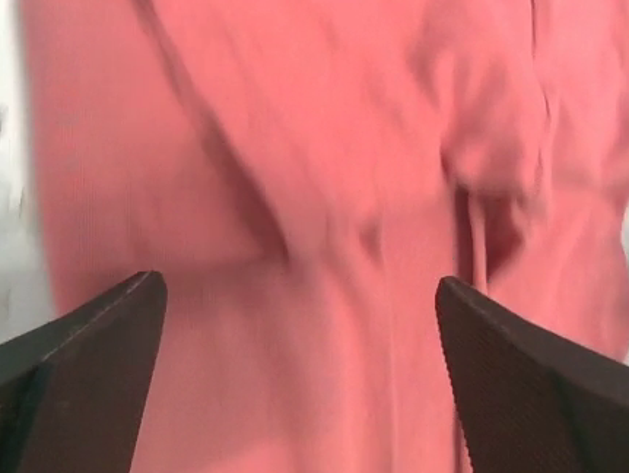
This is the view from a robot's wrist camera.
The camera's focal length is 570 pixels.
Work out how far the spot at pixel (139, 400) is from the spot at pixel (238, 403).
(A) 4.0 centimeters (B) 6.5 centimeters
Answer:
(B) 6.5 centimeters
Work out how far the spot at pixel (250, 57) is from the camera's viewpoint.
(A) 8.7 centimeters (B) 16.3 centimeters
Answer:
(B) 16.3 centimeters
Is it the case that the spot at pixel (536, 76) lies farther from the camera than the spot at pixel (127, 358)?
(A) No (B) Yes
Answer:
(B) Yes
